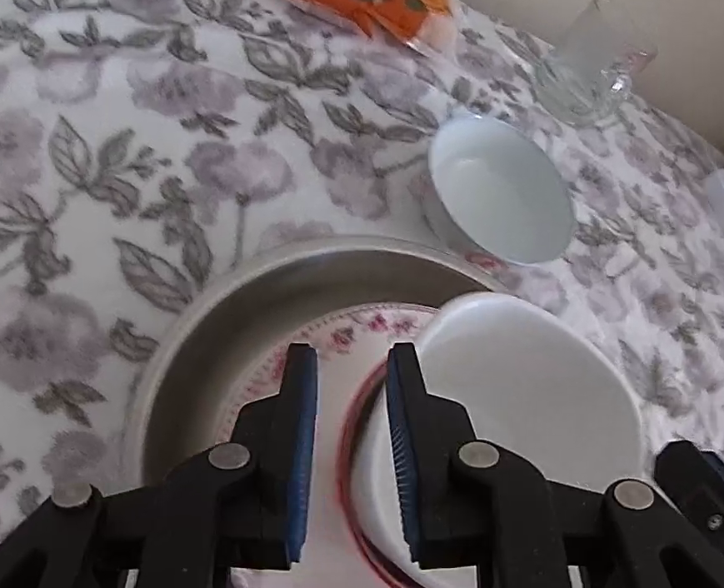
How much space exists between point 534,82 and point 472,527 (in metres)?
0.480

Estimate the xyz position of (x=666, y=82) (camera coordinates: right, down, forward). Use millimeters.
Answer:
(420, -272, 565)

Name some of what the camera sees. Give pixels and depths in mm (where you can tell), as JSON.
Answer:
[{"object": "deep white dish", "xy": [531, 405], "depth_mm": 188}, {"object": "small white bowl", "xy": [498, 188], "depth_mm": 341}, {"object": "red-rimmed dish", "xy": [398, 571], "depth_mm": 150}, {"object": "metal basin", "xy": [215, 346], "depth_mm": 218}, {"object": "glass mug", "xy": [590, 72]}]

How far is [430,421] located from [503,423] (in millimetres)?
102

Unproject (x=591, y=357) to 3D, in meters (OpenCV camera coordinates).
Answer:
(0.091, 0.028, 0.190)

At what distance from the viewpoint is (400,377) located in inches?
4.21

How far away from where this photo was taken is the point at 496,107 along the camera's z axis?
412mm

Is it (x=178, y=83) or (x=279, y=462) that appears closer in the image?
(x=279, y=462)

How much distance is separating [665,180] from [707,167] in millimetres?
142

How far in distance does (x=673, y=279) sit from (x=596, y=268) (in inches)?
4.50

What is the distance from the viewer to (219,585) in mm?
58

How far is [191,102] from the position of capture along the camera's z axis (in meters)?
0.309

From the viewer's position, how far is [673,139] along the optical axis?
1.775 ft

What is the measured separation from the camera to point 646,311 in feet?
1.264

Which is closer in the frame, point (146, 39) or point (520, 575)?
point (520, 575)

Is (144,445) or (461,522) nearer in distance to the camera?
(461,522)

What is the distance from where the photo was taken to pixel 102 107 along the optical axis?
28.3 centimetres

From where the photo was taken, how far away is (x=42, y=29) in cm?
28.5
